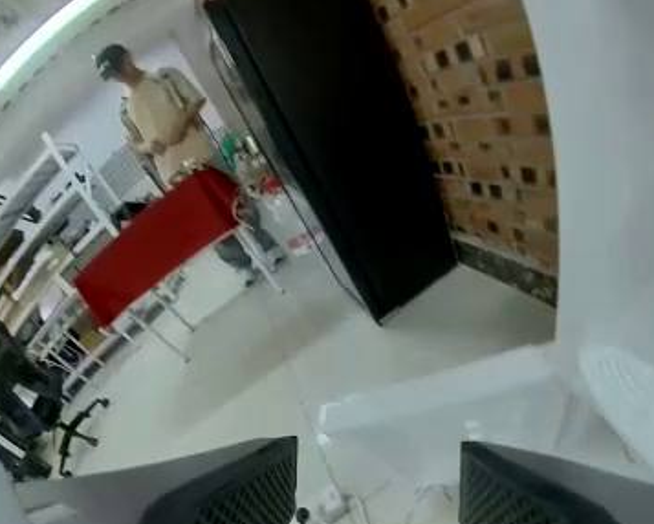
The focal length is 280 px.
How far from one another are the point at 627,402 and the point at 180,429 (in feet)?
4.884

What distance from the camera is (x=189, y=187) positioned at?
3.887 feet

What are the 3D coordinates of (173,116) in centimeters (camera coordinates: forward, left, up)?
(154.9, 93.0, 88.1)

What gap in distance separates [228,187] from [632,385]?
5.315ft

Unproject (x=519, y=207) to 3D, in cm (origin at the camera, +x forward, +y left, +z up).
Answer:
(61.6, -48.9, 15.8)

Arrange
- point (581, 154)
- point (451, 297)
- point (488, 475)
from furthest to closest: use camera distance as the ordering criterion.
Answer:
point (451, 297), point (581, 154), point (488, 475)

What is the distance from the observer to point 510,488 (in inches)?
1.78

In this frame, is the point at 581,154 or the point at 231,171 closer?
the point at 581,154

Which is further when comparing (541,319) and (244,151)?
(244,151)

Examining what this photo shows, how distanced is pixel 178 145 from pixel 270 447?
1.901 metres

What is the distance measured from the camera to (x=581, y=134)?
9.7 cm

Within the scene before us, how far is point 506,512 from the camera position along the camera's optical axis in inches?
1.75

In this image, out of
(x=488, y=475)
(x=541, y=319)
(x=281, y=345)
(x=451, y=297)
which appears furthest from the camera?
(x=281, y=345)

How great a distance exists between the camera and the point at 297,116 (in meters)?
0.688

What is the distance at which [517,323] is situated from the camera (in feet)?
2.176

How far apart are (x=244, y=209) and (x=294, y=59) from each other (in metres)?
1.204

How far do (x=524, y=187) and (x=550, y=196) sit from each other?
7.4 centimetres

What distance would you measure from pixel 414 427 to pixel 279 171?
2.739 feet

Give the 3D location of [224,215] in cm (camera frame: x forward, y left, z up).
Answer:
(125.4, 46.0, 21.4)

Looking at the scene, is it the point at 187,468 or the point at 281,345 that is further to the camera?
the point at 281,345

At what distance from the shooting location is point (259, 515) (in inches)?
2.42

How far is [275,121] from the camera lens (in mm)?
685

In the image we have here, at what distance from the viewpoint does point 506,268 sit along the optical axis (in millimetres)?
757
